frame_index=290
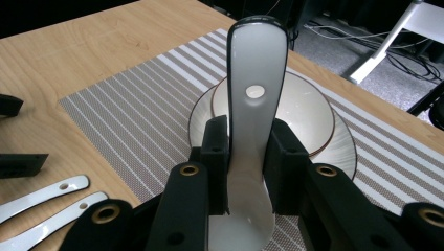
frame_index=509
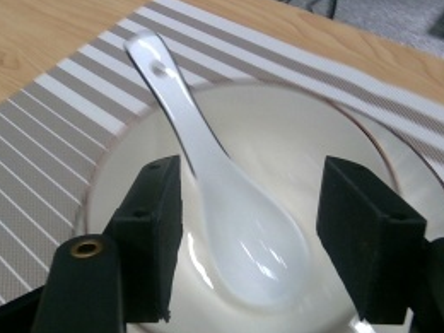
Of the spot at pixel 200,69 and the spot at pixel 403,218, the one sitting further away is the spot at pixel 200,69.
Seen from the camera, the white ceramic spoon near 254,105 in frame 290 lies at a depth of 8.2 centimeters.
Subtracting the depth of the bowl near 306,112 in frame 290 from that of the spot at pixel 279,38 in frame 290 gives -15.4 centimeters.
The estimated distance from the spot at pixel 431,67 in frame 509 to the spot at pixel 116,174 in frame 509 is 24.8 centimeters.
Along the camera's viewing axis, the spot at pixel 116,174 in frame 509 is 14.6 centimeters out.
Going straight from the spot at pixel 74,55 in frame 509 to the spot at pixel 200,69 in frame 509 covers 11.1 centimeters.
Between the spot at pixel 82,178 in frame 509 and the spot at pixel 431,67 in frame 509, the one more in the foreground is the spot at pixel 82,178 in frame 509.
